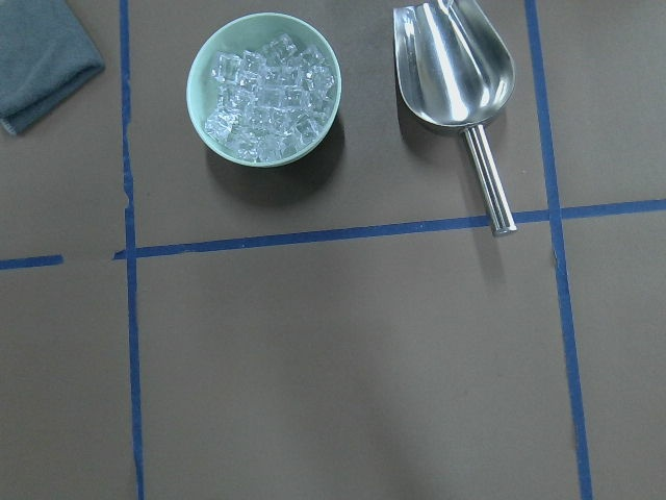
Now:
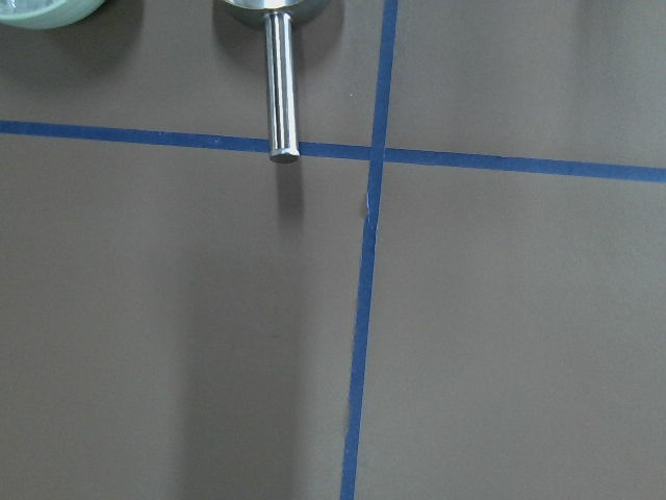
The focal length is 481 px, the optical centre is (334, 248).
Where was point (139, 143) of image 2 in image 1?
[359, 237]
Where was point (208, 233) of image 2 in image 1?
[428, 300]
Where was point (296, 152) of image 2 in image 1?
[514, 228]
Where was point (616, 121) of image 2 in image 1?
out of view
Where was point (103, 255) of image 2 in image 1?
[345, 332]
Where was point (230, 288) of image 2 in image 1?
[455, 341]
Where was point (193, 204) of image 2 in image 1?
[411, 279]
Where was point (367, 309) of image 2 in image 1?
[573, 341]
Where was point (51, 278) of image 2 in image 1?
[306, 357]
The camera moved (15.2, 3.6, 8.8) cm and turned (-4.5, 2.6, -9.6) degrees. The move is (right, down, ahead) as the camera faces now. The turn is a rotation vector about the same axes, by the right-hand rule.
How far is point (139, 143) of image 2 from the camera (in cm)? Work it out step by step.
Same point in image 1: (359, 237)
Lens distortion: small
With the camera's turn undone = (359, 237) rotated by (4.5, -2.6, 9.6) degrees = (342, 202)
Parallax in x = 342 - 139 = 203 px
Pixels from centre = 342 - 334 = 8 px
Depth = (focal length × move right - pixels from centre × move ahead) / parallax = (481 × 15.2 - 8 × 8.8) / 203 = (7311.2 - 70.4) / 203 = 7240.8 / 203 = 35.7 cm
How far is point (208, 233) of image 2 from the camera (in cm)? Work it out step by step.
Same point in image 1: (428, 300)
Lens distortion: small
With the camera's turn undone = (428, 300) rotated by (4.5, -2.6, 9.6) degrees = (398, 275)
Parallax in x = 398 - 208 = 190 px
Pixels from centre = 398 - 334 = 64 px
Depth = (focal length × move right - pixels from centre × move ahead) / parallax = (481 × 15.2 - 64 × 8.8) / 190 = (7311.2 - 563.2) / 190 = 6748 / 190 = 35.5 cm
